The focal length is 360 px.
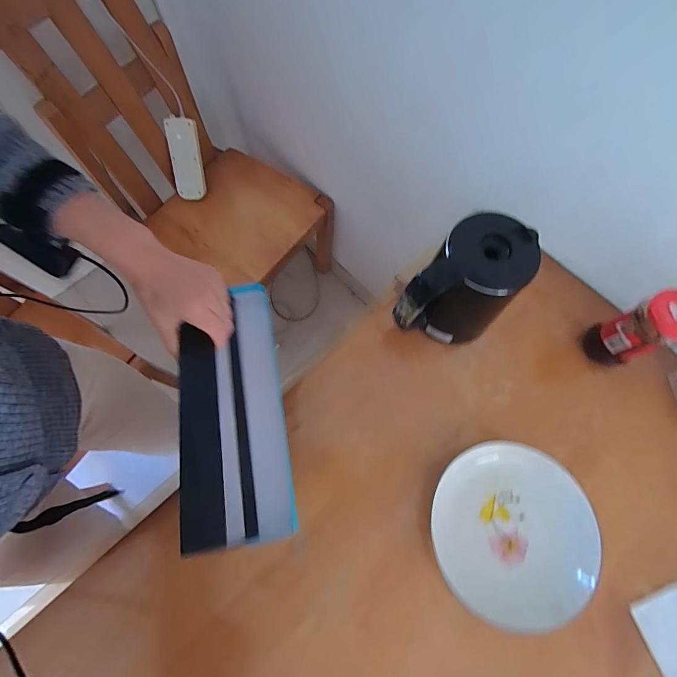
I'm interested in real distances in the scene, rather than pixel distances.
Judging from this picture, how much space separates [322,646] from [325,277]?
120.1 centimetres

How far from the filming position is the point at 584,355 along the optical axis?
21.90 inches

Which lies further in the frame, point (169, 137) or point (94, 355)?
point (169, 137)

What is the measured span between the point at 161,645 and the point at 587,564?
1.658 feet

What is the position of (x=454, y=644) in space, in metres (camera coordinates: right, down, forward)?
(0.133, 0.349, 0.415)

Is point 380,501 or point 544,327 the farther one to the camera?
point 544,327

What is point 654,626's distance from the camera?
44.0 cm

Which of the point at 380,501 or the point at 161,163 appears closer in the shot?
the point at 380,501

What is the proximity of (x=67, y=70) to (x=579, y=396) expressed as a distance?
1.137m

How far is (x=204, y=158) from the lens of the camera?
110.4cm

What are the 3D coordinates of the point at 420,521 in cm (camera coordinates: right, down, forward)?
(10.7, 23.7, 46.9)

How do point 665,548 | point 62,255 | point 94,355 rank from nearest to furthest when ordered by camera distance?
point 62,255 < point 665,548 < point 94,355

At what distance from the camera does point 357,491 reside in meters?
0.492

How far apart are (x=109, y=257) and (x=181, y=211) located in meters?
0.824

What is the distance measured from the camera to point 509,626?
1.349 ft

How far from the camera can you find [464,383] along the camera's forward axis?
542 millimetres

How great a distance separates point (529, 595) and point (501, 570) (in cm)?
3.5

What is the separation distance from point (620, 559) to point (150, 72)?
135.5 centimetres

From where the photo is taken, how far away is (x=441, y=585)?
0.437m

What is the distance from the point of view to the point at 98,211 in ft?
1.079

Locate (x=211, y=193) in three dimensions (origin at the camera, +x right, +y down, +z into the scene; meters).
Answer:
(-0.383, -0.439, 1.066)

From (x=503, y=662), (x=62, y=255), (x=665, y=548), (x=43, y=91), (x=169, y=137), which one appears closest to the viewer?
(x=62, y=255)

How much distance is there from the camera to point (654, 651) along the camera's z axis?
434 mm
